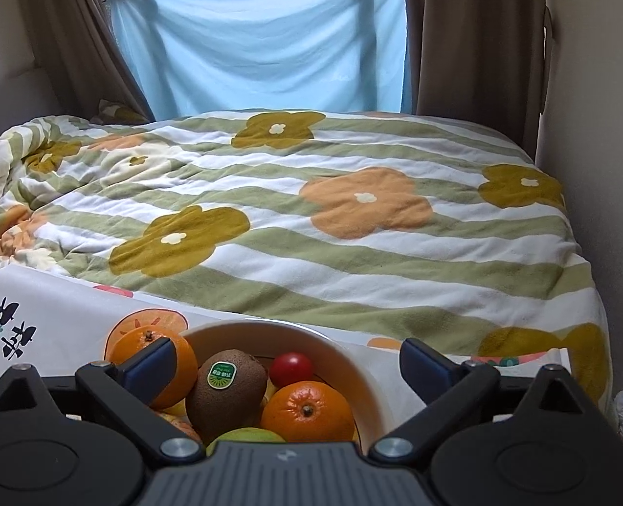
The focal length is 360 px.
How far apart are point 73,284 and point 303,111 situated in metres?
0.95

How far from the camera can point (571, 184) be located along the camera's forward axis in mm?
870

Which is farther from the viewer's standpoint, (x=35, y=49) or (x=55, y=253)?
(x=35, y=49)

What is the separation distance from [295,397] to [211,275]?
42.8cm

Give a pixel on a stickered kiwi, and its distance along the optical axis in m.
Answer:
(227, 387), 0.219 m

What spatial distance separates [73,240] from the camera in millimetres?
760

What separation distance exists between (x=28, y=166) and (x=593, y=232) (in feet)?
5.76

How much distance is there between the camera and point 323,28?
1231 millimetres

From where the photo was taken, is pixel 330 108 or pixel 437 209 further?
pixel 330 108

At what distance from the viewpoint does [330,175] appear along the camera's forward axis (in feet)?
2.81

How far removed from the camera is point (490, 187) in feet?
2.55

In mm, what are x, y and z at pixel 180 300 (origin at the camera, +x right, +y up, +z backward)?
(-217, -79, -575)

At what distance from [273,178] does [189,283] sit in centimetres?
37.8

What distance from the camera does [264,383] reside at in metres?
0.24

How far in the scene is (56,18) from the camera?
111.4cm

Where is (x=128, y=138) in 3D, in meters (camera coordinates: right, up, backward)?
(-0.630, 0.403, -1.112)

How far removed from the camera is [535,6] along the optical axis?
0.81m

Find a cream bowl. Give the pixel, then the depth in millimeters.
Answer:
(328,341), 252 millimeters

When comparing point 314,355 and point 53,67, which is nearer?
point 314,355
